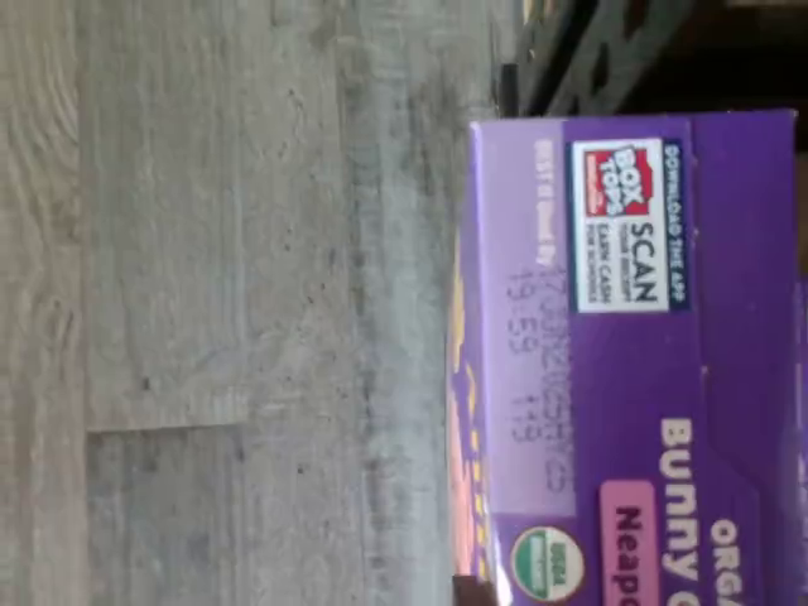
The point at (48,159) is zero centimetres above the floor.
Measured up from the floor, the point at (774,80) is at thirteen centimetres.
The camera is forty-one centimetres above the floor.
